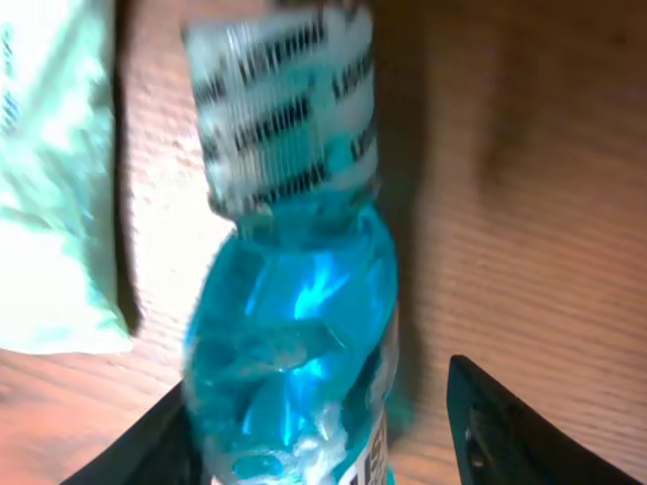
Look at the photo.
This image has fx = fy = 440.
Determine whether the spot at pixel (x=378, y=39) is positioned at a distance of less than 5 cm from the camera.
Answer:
No
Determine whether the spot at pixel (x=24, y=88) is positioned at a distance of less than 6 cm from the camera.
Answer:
No
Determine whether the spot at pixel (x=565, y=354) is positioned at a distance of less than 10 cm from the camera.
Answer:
No
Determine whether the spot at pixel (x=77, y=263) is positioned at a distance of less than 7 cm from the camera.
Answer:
No
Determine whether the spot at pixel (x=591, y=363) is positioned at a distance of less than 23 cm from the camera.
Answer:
Yes
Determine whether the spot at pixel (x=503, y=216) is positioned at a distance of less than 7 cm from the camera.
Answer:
No
